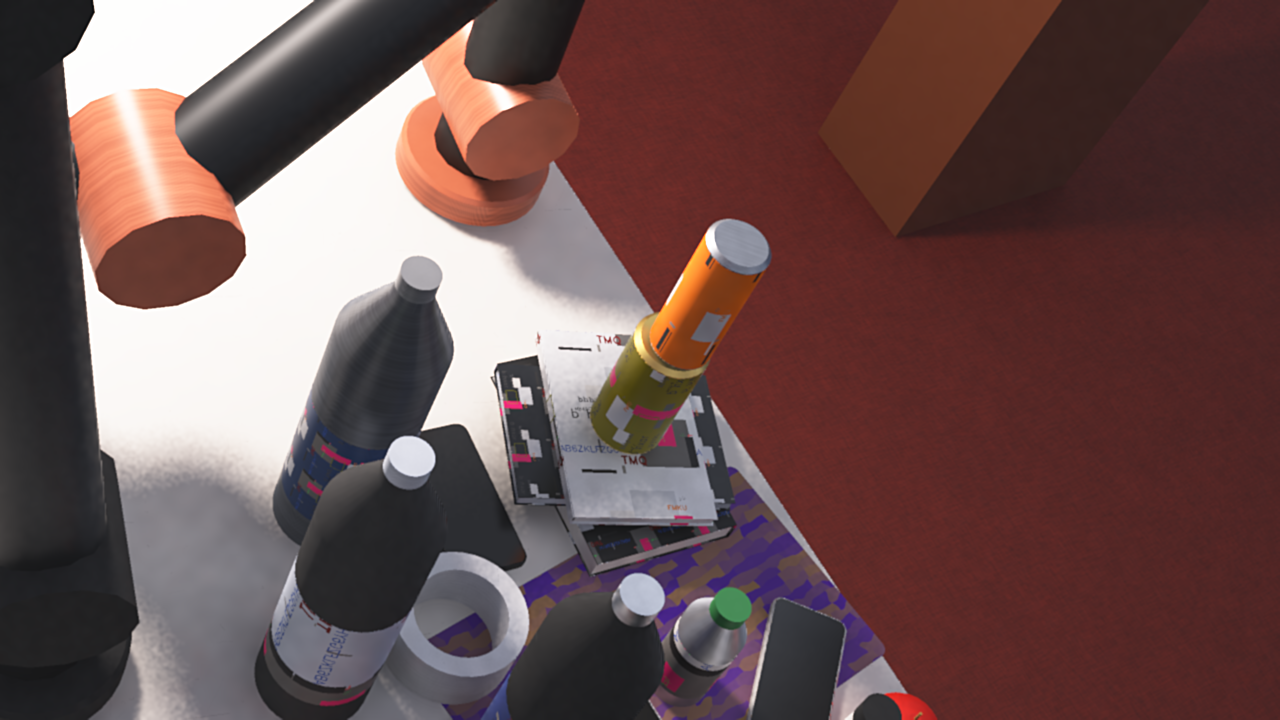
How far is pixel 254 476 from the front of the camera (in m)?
1.491

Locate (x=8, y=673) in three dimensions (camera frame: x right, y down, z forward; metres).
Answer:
(-0.438, 0.217, 1.287)

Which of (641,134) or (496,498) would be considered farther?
(641,134)

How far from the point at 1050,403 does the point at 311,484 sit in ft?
5.744

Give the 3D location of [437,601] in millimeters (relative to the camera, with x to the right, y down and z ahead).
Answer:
(-162, 193, 1481)

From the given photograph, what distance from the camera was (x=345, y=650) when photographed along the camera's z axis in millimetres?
1286

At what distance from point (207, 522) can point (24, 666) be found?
0.241 m

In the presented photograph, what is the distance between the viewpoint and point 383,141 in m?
1.751

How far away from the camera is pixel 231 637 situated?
1.403 meters

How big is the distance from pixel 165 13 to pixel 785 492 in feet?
3.958

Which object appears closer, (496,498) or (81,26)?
(81,26)

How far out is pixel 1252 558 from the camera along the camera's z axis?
2865mm

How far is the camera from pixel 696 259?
4.623 feet

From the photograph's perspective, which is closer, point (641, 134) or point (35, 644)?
point (35, 644)

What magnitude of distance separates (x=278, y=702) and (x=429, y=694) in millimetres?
119

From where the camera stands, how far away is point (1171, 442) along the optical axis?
9.692ft

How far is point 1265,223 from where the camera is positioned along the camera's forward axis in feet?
11.074
